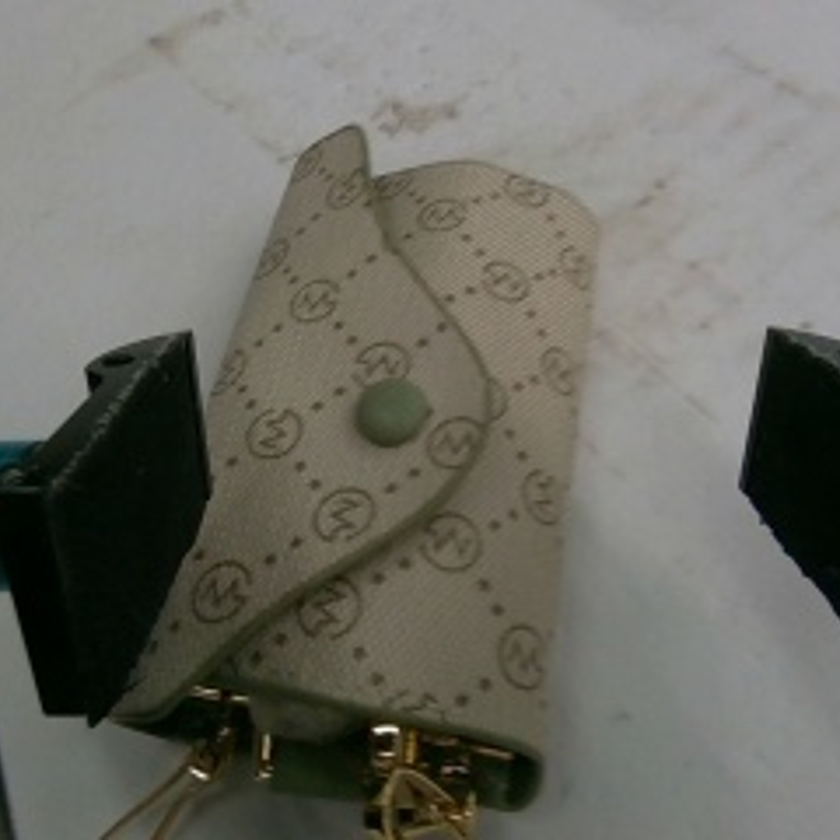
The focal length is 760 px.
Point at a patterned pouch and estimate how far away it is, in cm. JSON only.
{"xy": [341, 659], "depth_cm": 9.7}
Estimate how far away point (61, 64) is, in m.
0.200
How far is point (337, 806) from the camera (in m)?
0.112
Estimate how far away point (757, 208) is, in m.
0.175
